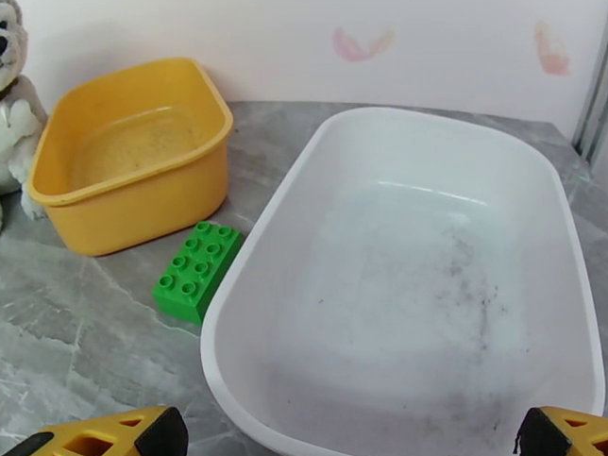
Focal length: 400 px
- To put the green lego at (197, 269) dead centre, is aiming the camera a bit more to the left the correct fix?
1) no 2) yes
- 2) yes
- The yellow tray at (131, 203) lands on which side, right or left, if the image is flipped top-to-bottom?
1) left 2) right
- 1) left
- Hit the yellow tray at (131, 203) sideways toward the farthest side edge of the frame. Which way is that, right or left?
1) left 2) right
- 2) right
